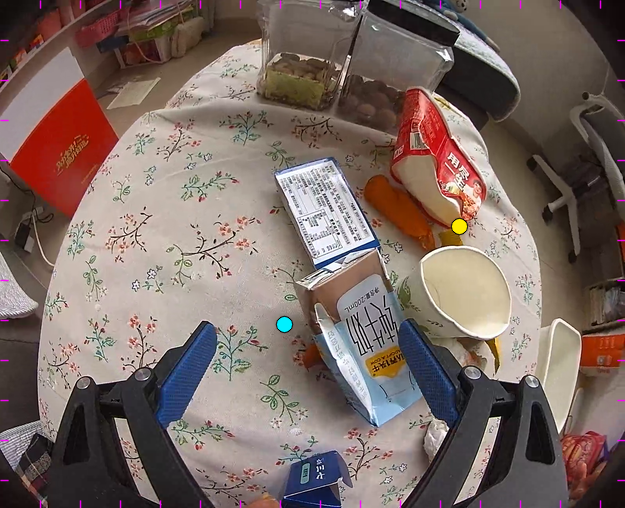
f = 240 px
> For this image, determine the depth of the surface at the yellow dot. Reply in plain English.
The distance between the lens and the surface at the yellow dot is 188 millimeters.
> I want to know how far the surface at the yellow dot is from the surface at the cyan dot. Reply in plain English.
The direct distance between the surface at the yellow dot and the surface at the cyan dot works out to 175 millimeters.
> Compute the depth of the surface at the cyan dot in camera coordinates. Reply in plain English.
The surface at the cyan dot appears at a camera distance of 176 millimeters.
